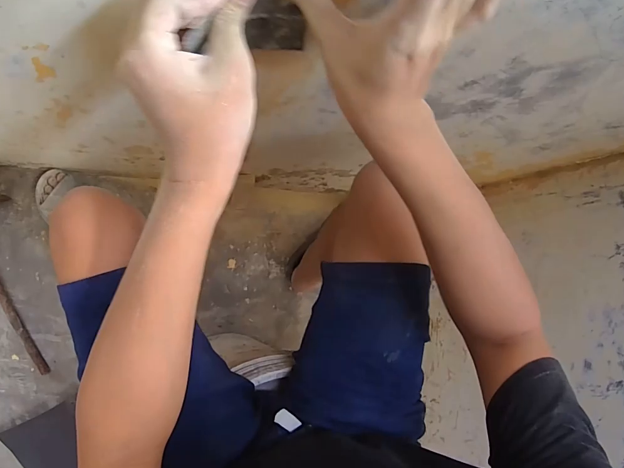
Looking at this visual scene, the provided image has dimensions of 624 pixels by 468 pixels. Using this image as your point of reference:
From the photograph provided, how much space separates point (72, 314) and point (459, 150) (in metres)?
0.56

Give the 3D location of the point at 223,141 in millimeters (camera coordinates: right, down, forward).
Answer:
(-53, -56, 224)

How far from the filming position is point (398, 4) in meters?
0.17

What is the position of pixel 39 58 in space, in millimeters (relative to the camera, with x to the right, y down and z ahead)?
(-256, -172, 275)

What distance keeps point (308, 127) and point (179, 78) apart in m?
0.34

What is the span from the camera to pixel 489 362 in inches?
12.88

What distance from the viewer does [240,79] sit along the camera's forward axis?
216 millimetres

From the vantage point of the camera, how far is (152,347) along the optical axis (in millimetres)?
245

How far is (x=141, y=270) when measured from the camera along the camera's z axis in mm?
239

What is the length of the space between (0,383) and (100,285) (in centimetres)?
69.1

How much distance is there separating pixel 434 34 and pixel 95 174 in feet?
2.54

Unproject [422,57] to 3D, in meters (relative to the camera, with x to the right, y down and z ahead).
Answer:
(0.070, -0.102, 0.206)

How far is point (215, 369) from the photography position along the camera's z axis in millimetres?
413

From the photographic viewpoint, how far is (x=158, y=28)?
0.18 meters

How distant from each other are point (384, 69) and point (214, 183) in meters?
0.13

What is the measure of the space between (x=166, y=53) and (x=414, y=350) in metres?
0.41

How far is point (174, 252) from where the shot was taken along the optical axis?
23.9 centimetres

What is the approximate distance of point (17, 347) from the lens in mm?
645
